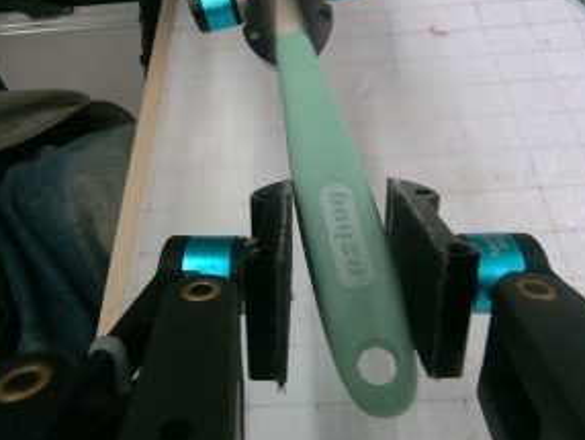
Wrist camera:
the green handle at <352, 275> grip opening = 0.6 inches.
